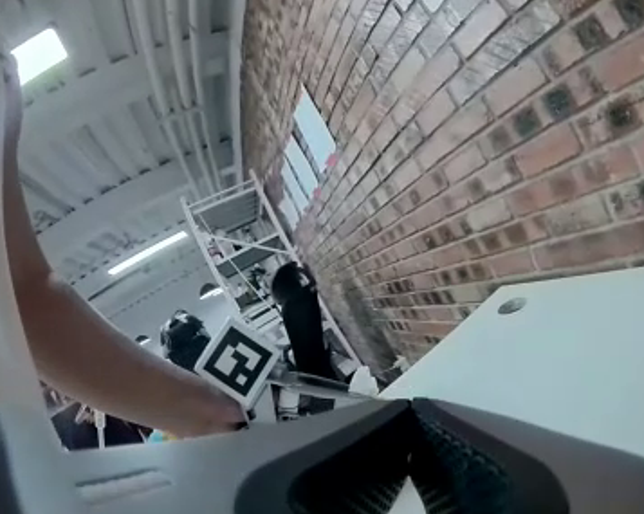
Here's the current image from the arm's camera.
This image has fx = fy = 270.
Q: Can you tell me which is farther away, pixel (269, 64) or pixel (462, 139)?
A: Pixel (269, 64).
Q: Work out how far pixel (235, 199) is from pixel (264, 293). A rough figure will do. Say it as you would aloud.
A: Three feet.
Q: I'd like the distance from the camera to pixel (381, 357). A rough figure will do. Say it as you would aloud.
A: Five feet.
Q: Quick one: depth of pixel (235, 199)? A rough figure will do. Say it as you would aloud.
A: Eight feet.
